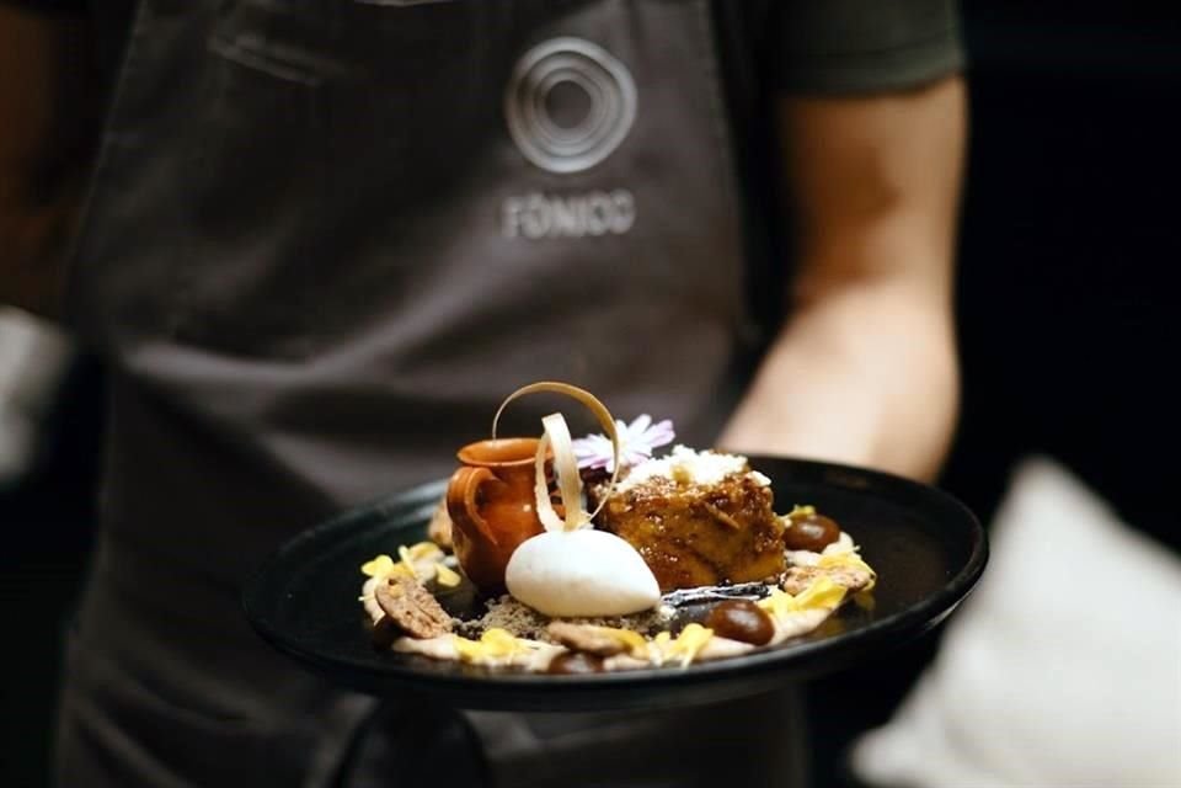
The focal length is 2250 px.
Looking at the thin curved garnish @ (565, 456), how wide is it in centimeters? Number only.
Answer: 4.5
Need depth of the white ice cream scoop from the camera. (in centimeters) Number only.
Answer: 78.8
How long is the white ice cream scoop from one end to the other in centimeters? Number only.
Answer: 5.3
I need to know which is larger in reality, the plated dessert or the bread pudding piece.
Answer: plated dessert
